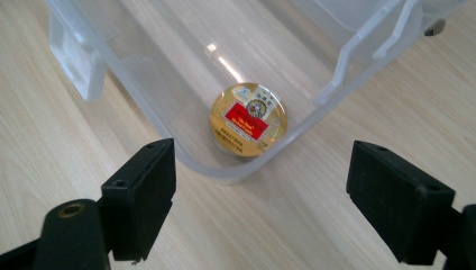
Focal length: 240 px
- Would the round herbal candy tin at <248, 118> be narrow enough to fit between fingers spread 0.14 meters apart?
1. Yes 2. No
- 1.
- In the image, should the round herbal candy tin at <248, 118> move up or down to reach the box at <181, 47>?
1. down 2. up
- 2.
